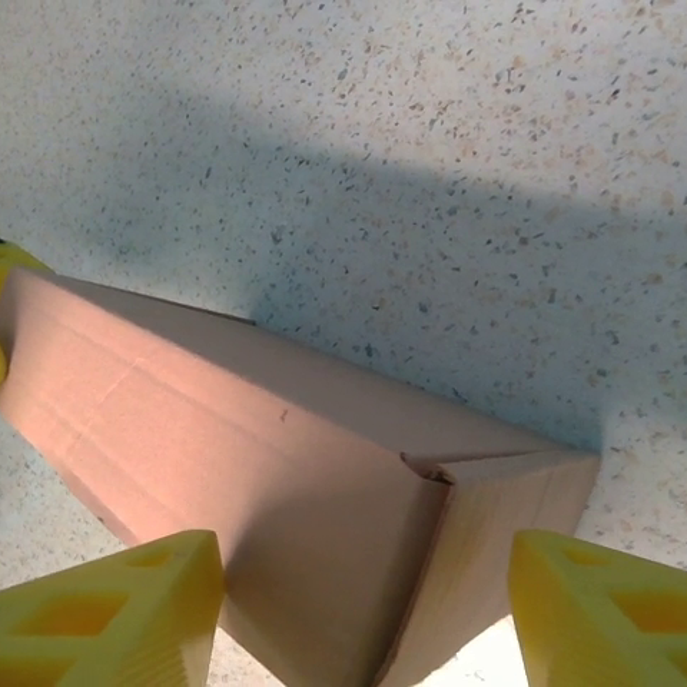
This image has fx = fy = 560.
<question>What is the fingertip distance to the box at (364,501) (centimetres)? Return JSON.</question>
<answer>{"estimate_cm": 1.7}</answer>
